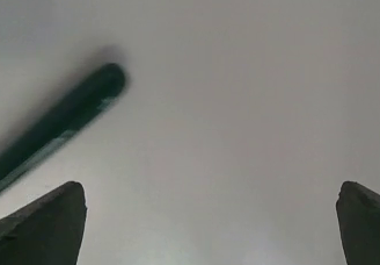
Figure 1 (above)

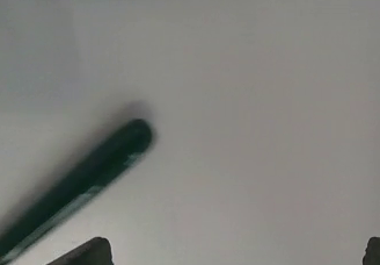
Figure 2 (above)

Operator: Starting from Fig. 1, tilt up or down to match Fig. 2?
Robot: up
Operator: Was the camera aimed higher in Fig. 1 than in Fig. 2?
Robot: no
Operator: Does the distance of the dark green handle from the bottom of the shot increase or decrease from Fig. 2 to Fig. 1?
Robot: increase
